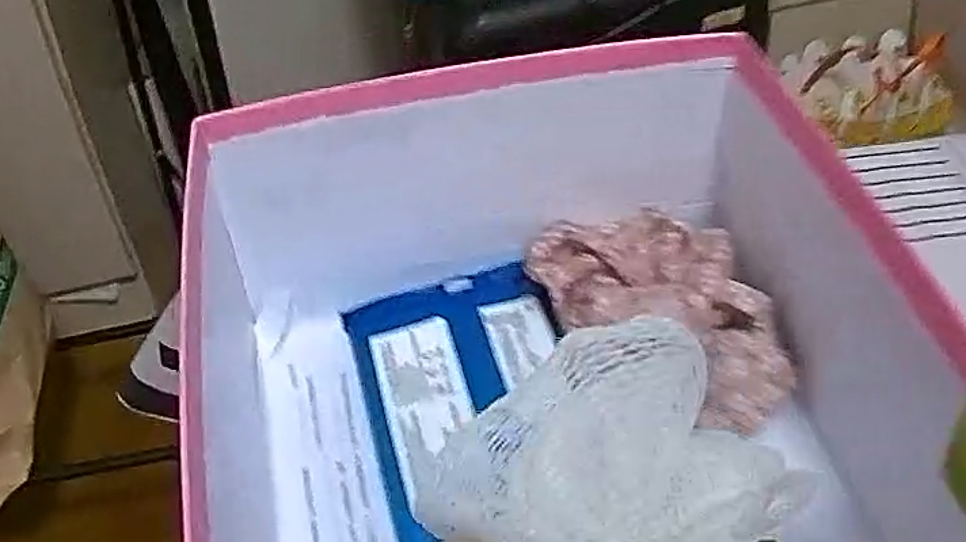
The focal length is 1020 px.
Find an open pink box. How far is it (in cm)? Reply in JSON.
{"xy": [474, 98], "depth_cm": 35.4}
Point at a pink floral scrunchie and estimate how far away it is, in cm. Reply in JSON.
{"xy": [650, 274], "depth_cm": 38.2}
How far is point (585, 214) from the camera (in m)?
0.40
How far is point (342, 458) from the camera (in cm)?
35.9
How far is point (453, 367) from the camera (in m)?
0.37
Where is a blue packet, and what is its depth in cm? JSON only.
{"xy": [447, 362], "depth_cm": 37.5}
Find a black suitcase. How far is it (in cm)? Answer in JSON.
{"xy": [596, 3], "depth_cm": 89.4}
